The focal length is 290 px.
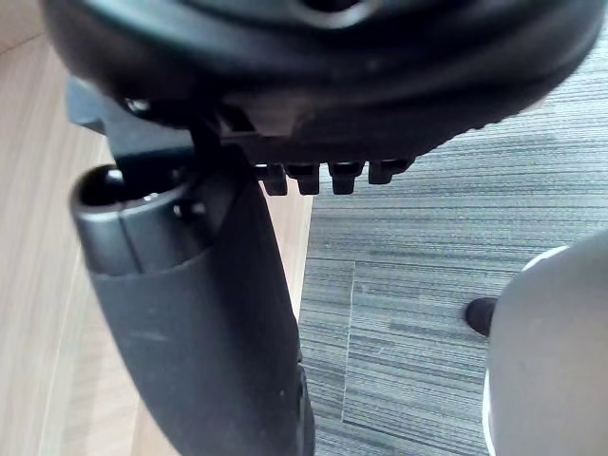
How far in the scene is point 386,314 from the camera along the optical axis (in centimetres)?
56.1

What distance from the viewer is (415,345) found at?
0.533 m

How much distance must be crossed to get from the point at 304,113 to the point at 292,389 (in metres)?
0.073

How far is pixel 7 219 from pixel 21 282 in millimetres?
77

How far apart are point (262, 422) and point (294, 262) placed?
0.551 m

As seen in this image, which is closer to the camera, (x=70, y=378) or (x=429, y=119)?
(x=429, y=119)

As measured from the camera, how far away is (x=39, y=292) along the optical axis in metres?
0.246

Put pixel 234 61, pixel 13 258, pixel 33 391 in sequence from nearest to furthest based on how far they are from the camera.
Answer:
pixel 234 61
pixel 33 391
pixel 13 258

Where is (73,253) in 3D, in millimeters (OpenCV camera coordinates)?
(-200, 18, 241)

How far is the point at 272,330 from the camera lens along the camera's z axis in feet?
0.235

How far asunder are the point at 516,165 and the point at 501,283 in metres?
0.216

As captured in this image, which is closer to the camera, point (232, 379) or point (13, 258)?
point (232, 379)

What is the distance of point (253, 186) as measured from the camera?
0.225 ft

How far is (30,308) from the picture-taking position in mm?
246

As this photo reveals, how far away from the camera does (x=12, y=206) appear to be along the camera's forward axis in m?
0.282

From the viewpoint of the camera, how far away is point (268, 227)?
0.074m

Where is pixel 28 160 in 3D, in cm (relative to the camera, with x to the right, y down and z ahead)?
(-28.9, -7.4, 28.8)

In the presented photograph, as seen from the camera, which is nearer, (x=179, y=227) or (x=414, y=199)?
(x=179, y=227)

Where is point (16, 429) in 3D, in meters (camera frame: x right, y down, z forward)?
(-0.245, 0.165, 0.227)

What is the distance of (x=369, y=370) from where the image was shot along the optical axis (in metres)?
0.556

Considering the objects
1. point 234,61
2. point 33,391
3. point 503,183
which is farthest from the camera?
point 503,183

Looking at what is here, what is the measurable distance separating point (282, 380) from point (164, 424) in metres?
0.029

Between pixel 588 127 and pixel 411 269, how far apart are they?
1.275ft
